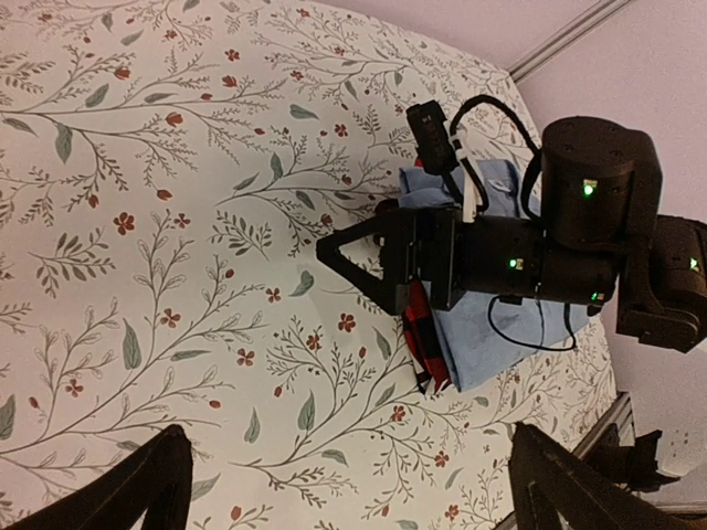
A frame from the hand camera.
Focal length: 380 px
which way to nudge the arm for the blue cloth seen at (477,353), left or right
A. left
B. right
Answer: B. right
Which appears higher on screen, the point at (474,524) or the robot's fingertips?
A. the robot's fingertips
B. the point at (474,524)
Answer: A. the robot's fingertips
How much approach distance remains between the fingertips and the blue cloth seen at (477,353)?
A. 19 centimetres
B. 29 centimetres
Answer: A. 19 centimetres
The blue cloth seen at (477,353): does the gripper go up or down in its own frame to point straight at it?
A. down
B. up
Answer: A. down
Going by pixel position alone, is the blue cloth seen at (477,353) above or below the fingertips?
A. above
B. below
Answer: A. above
